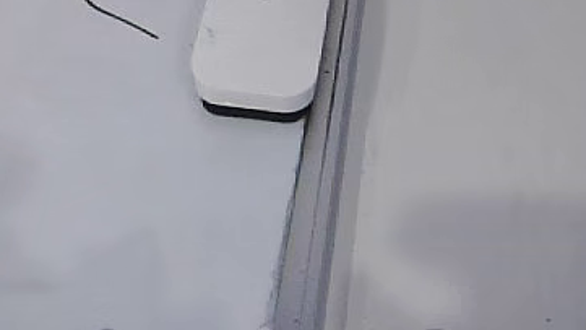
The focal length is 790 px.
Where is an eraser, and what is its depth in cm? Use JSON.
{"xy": [262, 20], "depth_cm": 39.3}
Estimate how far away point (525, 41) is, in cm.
44.0
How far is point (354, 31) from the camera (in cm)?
44.2
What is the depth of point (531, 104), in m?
0.413
